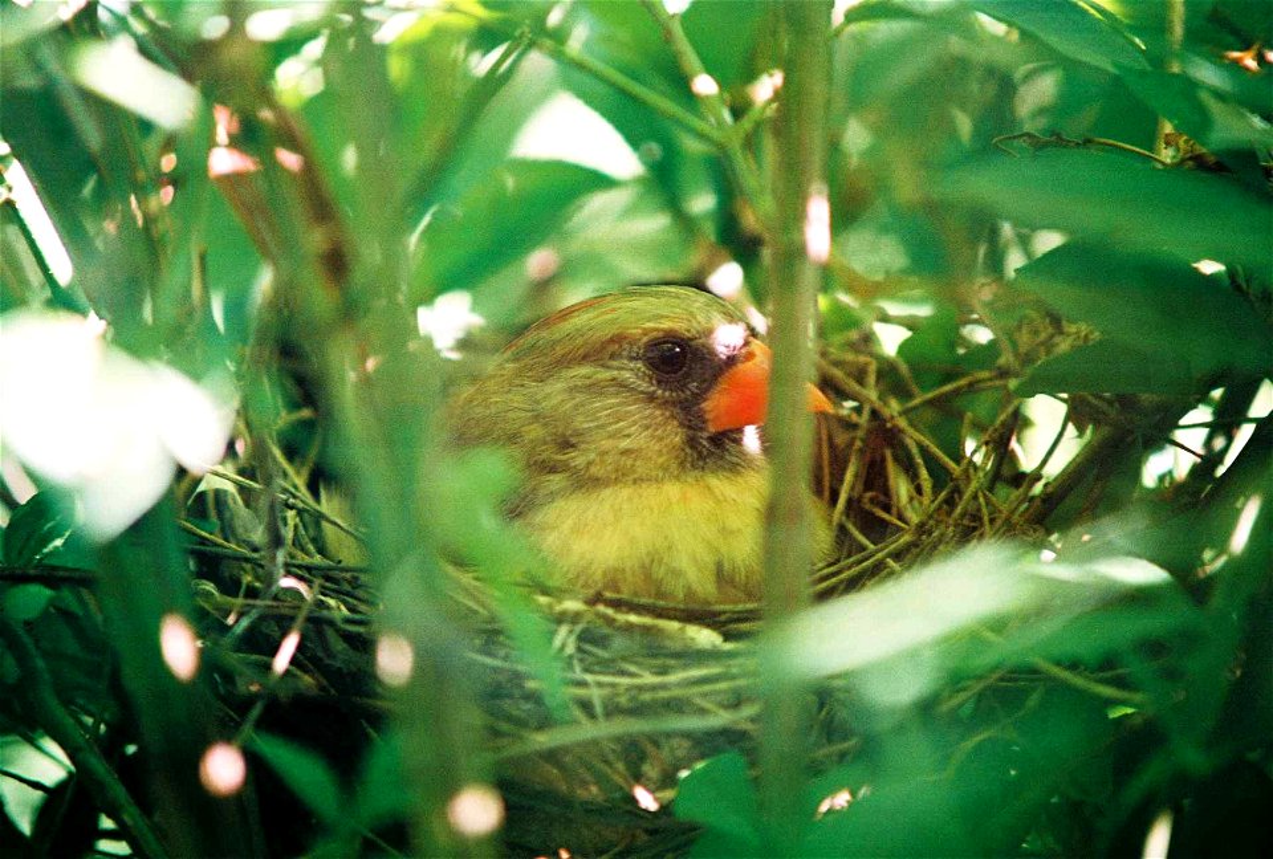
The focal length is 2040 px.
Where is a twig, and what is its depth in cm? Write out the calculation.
Pixel: (600, 74)
Edges: (454, 5), (724, 138)
Size in the image = √((724 − 454)² + (138 − 5)²) = 301 px
Actual size ≈ 5.3 cm
Depth = focal length × actual size / size in the image = 2040 × 5.3 / 301 = 35.9 cm
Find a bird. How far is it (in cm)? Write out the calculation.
Pixel: (637, 443)
Edges: (544, 318), (753, 599)
Size in the image = √((753 − 544)² + (599 − 318)²) = 350 px
Actual size ≈ 7.2 cm
Depth = focal length × actual size / size in the image = 2040 × 7.2 / 350 = 42.0 cm
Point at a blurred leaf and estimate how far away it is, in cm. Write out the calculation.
Pixel: (947, 617)
Edges: (785, 662), (1151, 564)
Size in the image = √((1151 − 785)² + (662 − 564)²) = 379 px
Actual size ≈ 4.6 cm
Depth = focal length × actual size / size in the image = 2040 × 4.6 / 379 = 24.8 cm
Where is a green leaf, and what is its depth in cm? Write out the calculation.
Pixel: (497, 222)
Edges: (415, 277), (585, 169)
Size in the image = √((585 − 415)² + (277 − 169)²) = 201 px
Actual size ≈ 3.9 cm
Depth = focal length × actual size / size in the image = 2040 × 3.9 / 201 = 39.6 cm
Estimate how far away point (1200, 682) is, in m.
0.257
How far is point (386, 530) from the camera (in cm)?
23.9
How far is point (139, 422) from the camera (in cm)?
25.7
